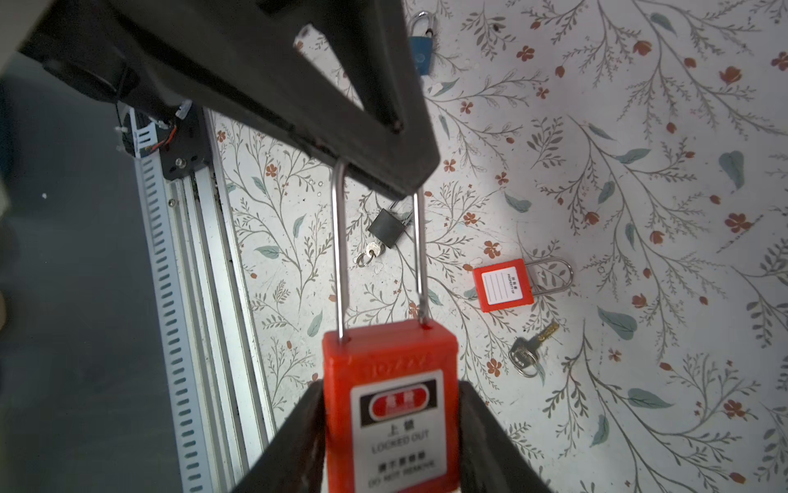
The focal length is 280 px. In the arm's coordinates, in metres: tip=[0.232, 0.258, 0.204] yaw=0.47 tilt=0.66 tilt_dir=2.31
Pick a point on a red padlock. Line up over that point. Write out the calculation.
Red padlock: at (390, 367)
Spot straight below the gripper: (388, 396)
Gap right in the image ≈ 0.004 m
Gap up in the image ≈ 0.014 m
Image right, in the arm's axes = (cos(yaw), sin(yaw)) = (cos(0.47), sin(0.47)) = (0.892, 0.453)
Image up, in the arm's axes = (-sin(yaw), cos(yaw)) = (-0.453, 0.892)
Move = gap right × image right + gap up × image up = 0.004 × (0.892, 0.453) + 0.014 × (-0.453, 0.892) = (-0.003, 0.014) m
Target = tip + move = (0.232, 0.258) + (-0.003, 0.014) = (0.229, 0.272) m
Distance to move = √((-0.003)² + 0.014²) = 0.014 m
Lined up before the move (within 0.02 m)? 0.014 < 0.02, so yes
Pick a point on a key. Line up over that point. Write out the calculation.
Key: at (523, 356)
Spot straight below the gripper: (388, 396)
Gap right in the image ≈ 0.088 m
Gap up in the image ≈ -0.026 m, ignoring height (the point only appears above the landing spot because of the viewpoint)
Image right, in the arm's axes = (cos(yaw), sin(yaw)) = (cos(0.47), sin(0.47)) = (0.892, 0.453)
Image up, in the arm's axes = (-sin(yaw), cos(yaw)) = (-0.453, 0.892)
Move = gap right × image right + gap up × image up = 0.088 × (0.892, 0.453) + (-0.026) × (-0.453, 0.892) = (0.090, 0.017) m
Target = tip + move = (0.232, 0.258) + (0.090, 0.017) = (0.322, 0.275) m
Distance to move = √(0.090² + 0.017²) = 0.092 m
Lined up before the move (within 0.02 m)? 0.092 ≥ 0.02, so no
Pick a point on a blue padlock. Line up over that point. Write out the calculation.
Blue padlock: at (420, 42)
Spot straight below the gripper: (388, 396)
Gap right in the image ≈ 0.000 m
Gap up in the image ≈ 0.284 m
Image right, in the arm's axes = (cos(yaw), sin(yaw)) = (cos(0.47), sin(0.47)) = (0.892, 0.453)
Image up, in the arm's axes = (-sin(yaw), cos(yaw)) = (-0.453, 0.892)
Move = gap right × image right + gap up × image up = 0.000 × (0.892, 0.453) + 0.284 × (-0.453, 0.892) = (-0.129, 0.253) m
Target = tip + move = (0.232, 0.258) + (-0.129, 0.253) = (0.103, 0.511) m
Distance to move = √((-0.129)² + 0.253²) = 0.284 m
Lined up before the move (within 0.02 m)? 0.284 ≥ 0.02, so no
